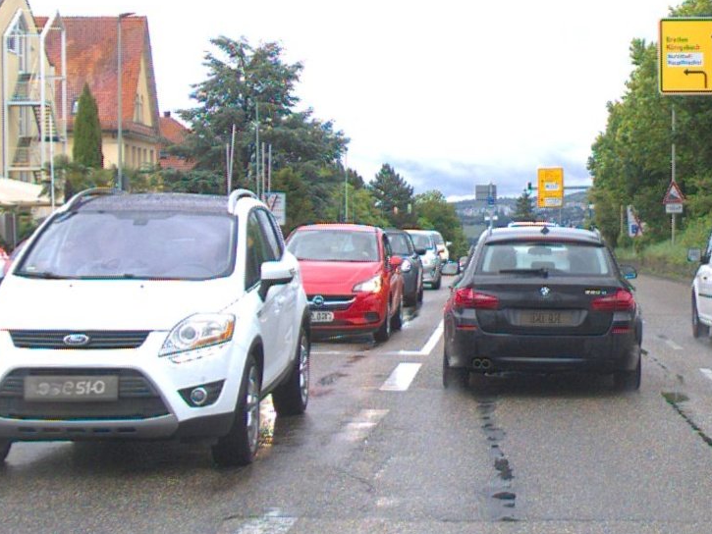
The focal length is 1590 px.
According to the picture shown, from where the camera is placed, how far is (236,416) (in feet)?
32.7

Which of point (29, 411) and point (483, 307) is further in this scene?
point (483, 307)

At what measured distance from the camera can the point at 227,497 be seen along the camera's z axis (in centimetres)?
914

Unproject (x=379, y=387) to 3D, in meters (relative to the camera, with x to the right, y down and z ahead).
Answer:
(0.22, 1.05, 14.64)

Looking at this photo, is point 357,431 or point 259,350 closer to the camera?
point 259,350

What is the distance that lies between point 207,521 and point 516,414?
481cm

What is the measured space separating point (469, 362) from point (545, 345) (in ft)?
2.29

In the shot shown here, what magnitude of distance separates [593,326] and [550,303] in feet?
1.37

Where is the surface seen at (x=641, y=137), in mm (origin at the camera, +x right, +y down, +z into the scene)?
(12726, -5483, 69815)

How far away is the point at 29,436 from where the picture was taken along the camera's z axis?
31.6 feet

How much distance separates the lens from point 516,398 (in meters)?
14.1

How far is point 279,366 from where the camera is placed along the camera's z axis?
11.3 m

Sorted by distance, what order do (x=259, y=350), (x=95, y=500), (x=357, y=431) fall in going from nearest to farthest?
(x=95, y=500), (x=259, y=350), (x=357, y=431)

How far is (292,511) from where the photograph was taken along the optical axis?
8519 millimetres

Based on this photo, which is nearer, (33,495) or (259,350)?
(33,495)

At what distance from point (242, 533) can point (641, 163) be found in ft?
225

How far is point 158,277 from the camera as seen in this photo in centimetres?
1188

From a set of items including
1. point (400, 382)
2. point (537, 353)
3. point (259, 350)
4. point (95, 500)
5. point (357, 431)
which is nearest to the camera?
point (95, 500)

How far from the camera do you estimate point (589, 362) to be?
1341cm

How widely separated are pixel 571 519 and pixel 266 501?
1.72m

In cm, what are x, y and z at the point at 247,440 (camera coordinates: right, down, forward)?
(-66, 102, 1007)

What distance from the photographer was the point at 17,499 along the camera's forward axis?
355 inches

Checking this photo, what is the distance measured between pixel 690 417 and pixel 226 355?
4.42 metres
